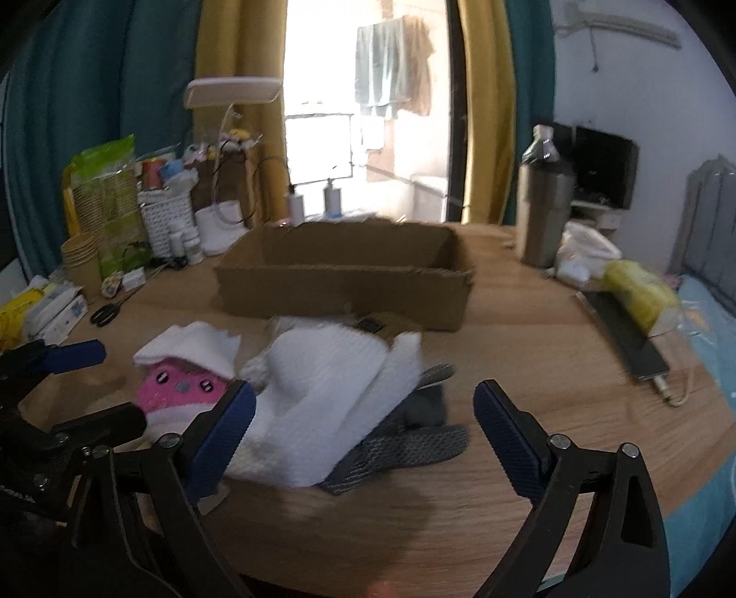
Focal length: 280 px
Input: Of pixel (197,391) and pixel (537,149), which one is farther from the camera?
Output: pixel (537,149)
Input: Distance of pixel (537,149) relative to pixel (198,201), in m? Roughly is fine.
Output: 0.66 m
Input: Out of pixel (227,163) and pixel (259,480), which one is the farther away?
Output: pixel (227,163)
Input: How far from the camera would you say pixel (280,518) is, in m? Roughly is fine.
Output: 0.13 m
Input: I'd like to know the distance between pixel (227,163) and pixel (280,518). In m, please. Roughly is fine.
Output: 0.56 m
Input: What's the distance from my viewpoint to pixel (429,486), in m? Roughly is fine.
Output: 0.15 m
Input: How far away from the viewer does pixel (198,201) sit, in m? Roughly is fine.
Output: 0.49 m
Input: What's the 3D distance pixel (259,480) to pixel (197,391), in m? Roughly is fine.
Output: 0.09 m
